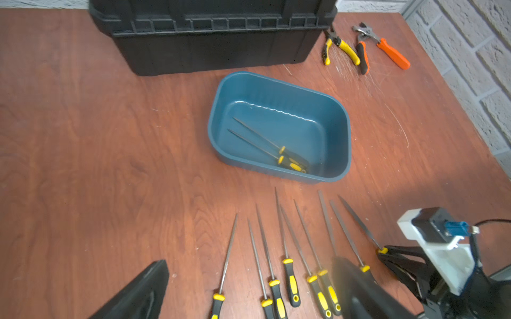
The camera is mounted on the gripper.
<question>From the camera, how far is the blue storage box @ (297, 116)?</question>
<answer>The blue storage box sits about 38.7 centimeters away.</answer>
<question>Looking at the image, is the blue storage box situated on the gripper's left or right?</question>
<answer>Right, I think.</answer>
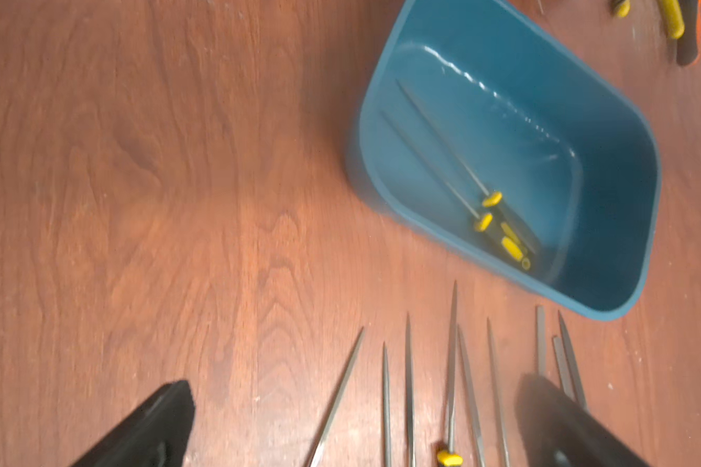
<question>From the camera, how far is the blue storage box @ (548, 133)?</question>
<answer>The blue storage box sits about 32.4 centimeters away.</answer>
<question>Looking at the image, is the blue storage box situated on the gripper's left or right?</question>
<answer>Right, I think.</answer>
